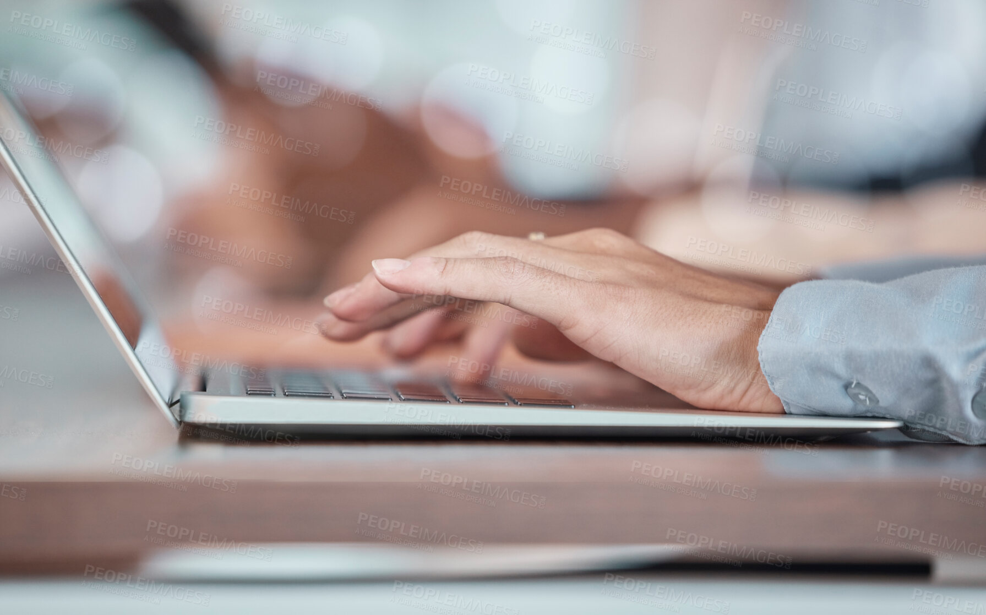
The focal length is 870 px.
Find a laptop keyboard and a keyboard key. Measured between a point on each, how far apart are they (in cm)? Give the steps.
Laptop keyboard: at (390, 389), depth ~ 24.5 cm
Keyboard key: at (544, 402), depth ~ 24.1 cm
Gap in the image plane ~ 4.4 cm
Depth gap = 24.5 - 24.1 = 0.4 cm
Total distance = sqrt(gap in the image plane**2 + depth gap**2) = sqrt(4.4**2 + 0.4**2) = 4.4 cm
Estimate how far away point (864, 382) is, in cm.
26.1
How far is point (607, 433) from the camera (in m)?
0.235
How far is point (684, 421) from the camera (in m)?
0.235
